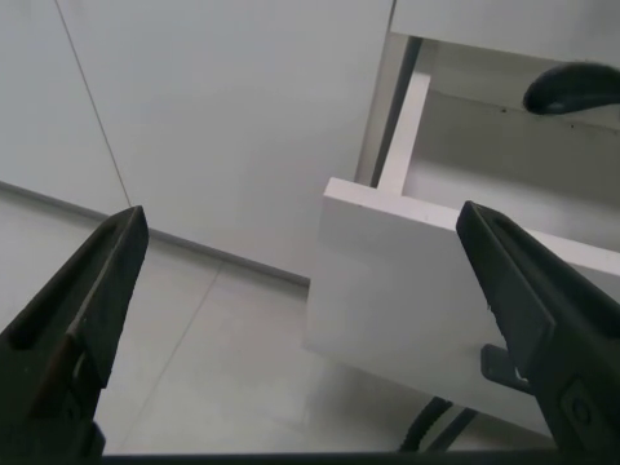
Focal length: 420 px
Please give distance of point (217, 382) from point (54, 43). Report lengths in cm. 55.8 cm
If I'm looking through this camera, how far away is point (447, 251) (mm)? 265 mm
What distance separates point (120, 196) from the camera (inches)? 28.1 in
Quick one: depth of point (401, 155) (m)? 0.347 m
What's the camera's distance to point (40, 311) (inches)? 3.1 in
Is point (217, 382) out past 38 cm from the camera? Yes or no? yes
